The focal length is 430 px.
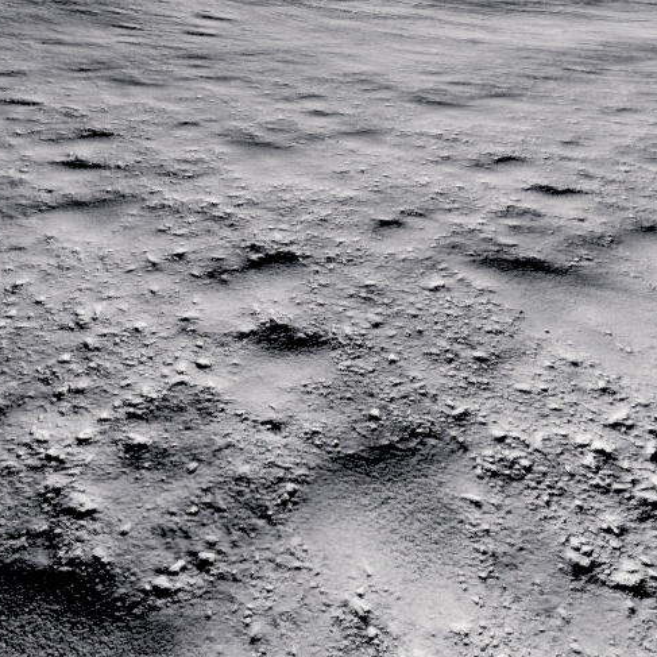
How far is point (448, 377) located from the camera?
2969 mm

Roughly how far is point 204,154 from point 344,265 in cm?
319

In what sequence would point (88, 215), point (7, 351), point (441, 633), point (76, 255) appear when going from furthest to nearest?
point (88, 215) → point (76, 255) → point (7, 351) → point (441, 633)

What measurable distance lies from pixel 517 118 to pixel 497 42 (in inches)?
385

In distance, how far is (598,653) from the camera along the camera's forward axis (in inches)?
70.8

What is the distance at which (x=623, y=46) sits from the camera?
1550cm

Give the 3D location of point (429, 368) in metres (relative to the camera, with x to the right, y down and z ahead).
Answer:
(0.69, 0.28, 3.01)

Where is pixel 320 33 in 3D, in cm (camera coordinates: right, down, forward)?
(-31, -982, 1449)

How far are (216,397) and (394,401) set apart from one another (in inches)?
44.8

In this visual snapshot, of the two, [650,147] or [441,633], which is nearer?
[441,633]

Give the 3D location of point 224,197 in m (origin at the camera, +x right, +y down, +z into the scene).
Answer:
(-1.18, -1.47, 4.83)

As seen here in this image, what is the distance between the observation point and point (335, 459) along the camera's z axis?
8.01 feet

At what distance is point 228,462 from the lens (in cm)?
238

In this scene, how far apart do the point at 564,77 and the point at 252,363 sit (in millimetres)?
11872

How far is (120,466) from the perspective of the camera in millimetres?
2301

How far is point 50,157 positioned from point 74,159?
1.08 feet

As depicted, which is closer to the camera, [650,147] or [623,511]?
[623,511]

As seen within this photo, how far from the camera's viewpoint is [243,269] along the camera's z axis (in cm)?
379

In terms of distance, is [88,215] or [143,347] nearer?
[143,347]

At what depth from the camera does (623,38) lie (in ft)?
57.2

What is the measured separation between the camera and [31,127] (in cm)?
610

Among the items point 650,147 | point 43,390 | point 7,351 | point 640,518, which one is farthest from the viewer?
point 650,147

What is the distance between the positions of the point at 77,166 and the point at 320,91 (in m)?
5.27
